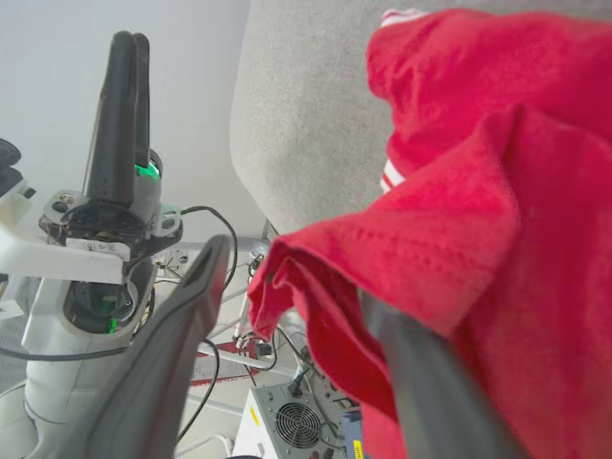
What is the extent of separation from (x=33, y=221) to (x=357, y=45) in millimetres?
221

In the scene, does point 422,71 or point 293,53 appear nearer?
point 422,71

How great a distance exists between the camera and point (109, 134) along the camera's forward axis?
0.156m

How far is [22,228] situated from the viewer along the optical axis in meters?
0.166

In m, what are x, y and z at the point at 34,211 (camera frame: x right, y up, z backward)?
(-0.165, 0.011, -0.177)

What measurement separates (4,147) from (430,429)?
0.821 ft

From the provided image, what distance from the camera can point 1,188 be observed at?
0.173 m

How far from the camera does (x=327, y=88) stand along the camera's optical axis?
21.7 cm

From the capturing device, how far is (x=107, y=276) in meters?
0.175

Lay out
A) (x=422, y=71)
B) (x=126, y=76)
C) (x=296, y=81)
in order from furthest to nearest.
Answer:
(x=296, y=81) > (x=126, y=76) > (x=422, y=71)

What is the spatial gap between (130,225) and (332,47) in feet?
0.576

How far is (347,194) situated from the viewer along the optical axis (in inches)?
8.07

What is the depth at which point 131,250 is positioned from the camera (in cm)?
18.5

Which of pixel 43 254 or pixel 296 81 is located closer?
pixel 43 254

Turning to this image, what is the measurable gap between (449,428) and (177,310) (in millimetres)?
61

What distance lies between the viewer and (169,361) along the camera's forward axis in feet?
0.203

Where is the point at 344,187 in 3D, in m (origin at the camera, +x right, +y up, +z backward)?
(0.025, 0.028, -0.206)

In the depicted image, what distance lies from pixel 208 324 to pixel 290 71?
0.248 meters

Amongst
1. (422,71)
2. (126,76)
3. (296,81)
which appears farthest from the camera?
(296,81)

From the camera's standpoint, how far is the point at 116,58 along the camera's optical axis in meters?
0.151

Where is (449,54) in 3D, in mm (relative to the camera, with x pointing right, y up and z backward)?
(52, 63, -114)
